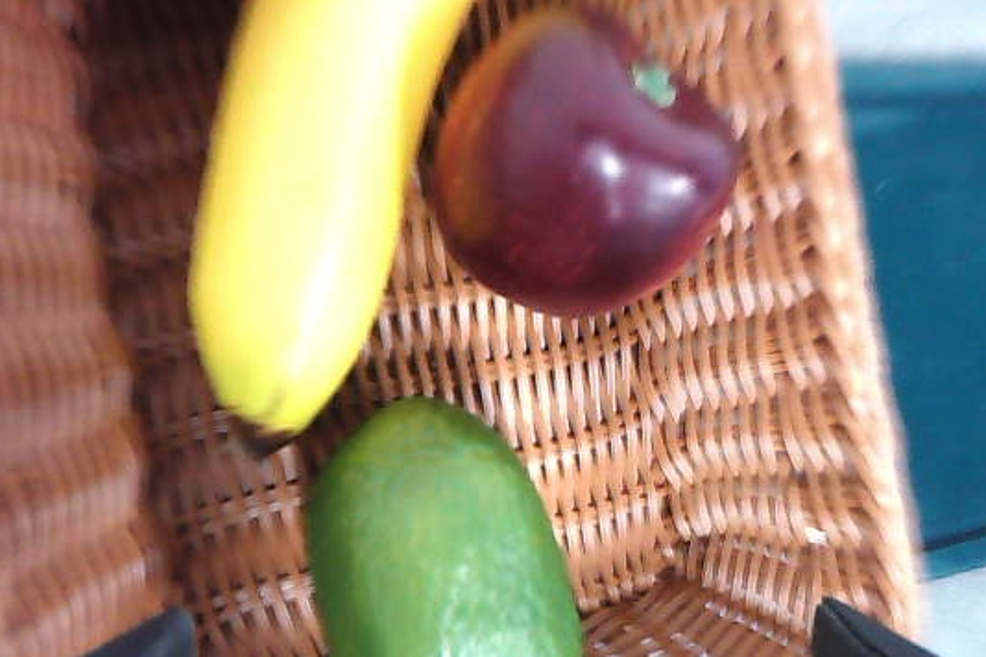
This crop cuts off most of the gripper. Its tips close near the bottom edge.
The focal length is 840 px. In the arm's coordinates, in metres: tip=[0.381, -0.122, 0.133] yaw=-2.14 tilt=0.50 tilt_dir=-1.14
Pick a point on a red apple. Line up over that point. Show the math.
Red apple: at (586, 176)
Going straight down, the gripper lands at: (449, 587)
Error right in the picture ≈ 0.025 m
Error up in the picture ≈ 0.081 m
Picture right, in the arm's axes = (cos(yaw), sin(yaw)) = (cos(-2.14), sin(-2.14)) = (-0.539, -0.842)
Picture up, in the arm's axes = (-sin(yaw), cos(yaw)) = (0.842, -0.539)
Move = error right × picture right + error up × picture up = 0.025 × (-0.539, -0.842) + 0.081 × (0.842, -0.539) = (0.055, -0.065) m
Goal = tip + move = (0.381, -0.122) + (0.055, -0.065) = (0.436, -0.187) m
Distance to move = √(0.055² + (-0.065)²) = 0.085 m
Lined up already (within 0.02 m)? 0.085 ≥ 0.02, so no
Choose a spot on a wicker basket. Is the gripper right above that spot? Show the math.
Wicker basket: at (700, 432)
Going straight down, the gripper lands at: (449, 587)
Error right in the picture ≈ 0.077 m
Error up in the picture ≈ 0.033 m
Picture right, in the arm's axes = (cos(yaw), sin(yaw)) = (cos(-2.14), sin(-2.14)) = (-0.539, -0.842)
Picture up, in the arm's axes = (-sin(yaw), cos(yaw)) = (0.842, -0.539)
Move = error right × picture right + error up × picture up = 0.077 × (-0.539, -0.842) + 0.033 × (0.842, -0.539) = (-0.014, -0.083) m
Goal = tip + move = (0.381, -0.122) + (-0.014, -0.083) = (0.367, -0.205) m
Distance to move = √((-0.014)² + (-0.083)²) = 0.084 m
Lined up (within 0.02 m)? 0.084 ≥ 0.02, so no
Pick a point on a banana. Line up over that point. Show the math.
Banana: at (335, 65)
Going straight down, the gripper lands at: (449, 587)
Error right in the picture ≈ -0.022 m
Error up in the picture ≈ 0.106 m
Picture right, in the arm's axes = (cos(yaw), sin(yaw)) = (cos(-2.14), sin(-2.14)) = (-0.539, -0.842)
Picture up, in the arm's axes = (-sin(yaw), cos(yaw)) = (0.842, -0.539)
Move = error right × picture right + error up × picture up = -0.022 × (-0.539, -0.842) + 0.106 × (0.842, -0.539) = (0.101, -0.039) m
Goal = tip + move = (0.381, -0.122) + (0.101, -0.039) = (0.482, -0.161) m
Distance to move = √(0.101² + (-0.039)²) = 0.108 m
Lined up already (within 0.02 m)? 0.108 ≥ 0.02, so no
